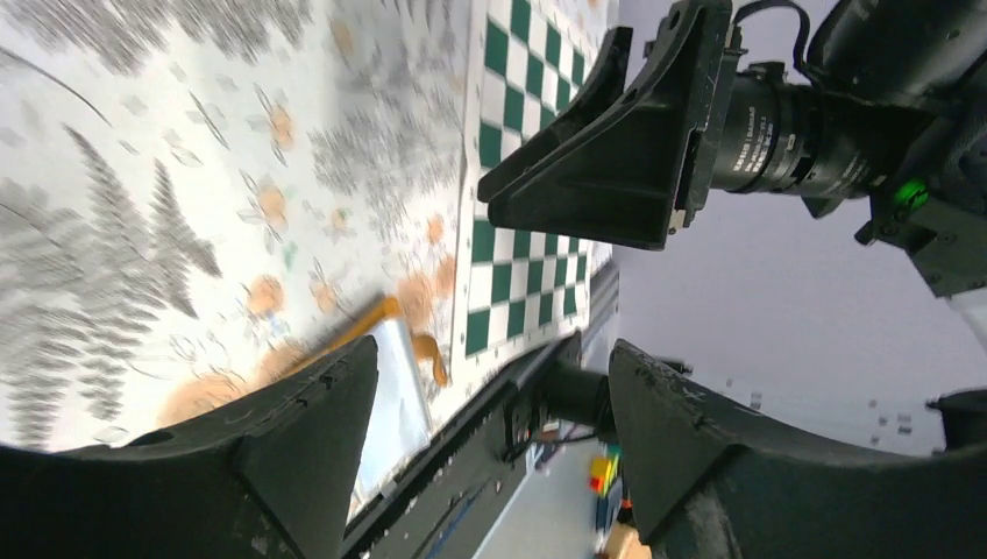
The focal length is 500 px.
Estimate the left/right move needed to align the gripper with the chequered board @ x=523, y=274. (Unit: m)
0.028 to the right
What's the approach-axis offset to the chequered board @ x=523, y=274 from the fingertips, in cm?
23.6
